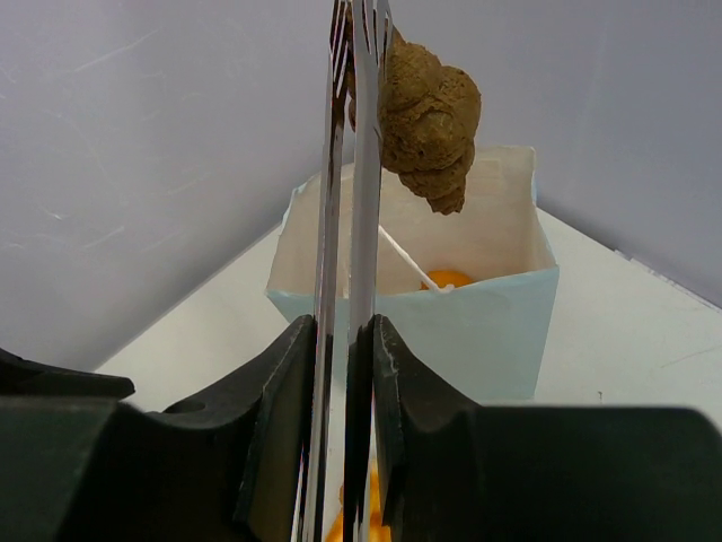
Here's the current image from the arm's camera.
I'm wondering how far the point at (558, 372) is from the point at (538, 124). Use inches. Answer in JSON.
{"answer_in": 12.0}
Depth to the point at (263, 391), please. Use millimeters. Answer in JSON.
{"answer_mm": 85}
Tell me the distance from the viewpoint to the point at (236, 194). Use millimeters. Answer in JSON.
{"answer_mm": 697}
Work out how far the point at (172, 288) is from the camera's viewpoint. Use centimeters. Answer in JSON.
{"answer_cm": 71.7}
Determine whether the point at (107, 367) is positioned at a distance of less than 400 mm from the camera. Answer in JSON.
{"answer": false}
